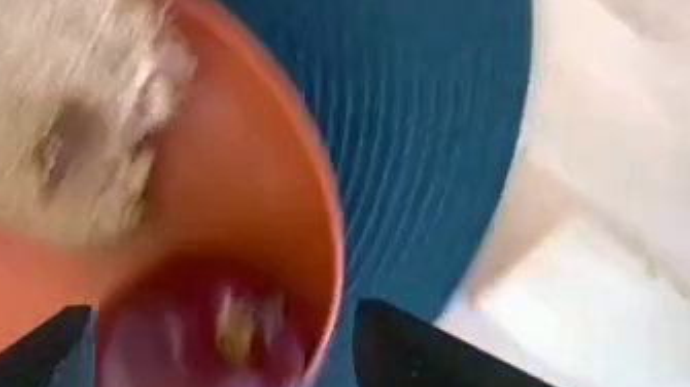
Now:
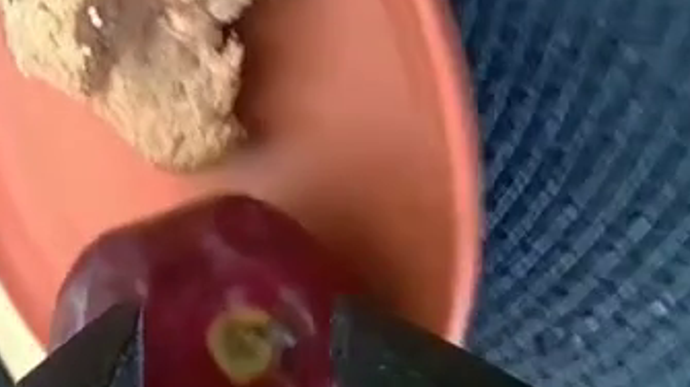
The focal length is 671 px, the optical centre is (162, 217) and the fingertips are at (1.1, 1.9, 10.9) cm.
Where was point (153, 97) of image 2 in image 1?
[78, 198]
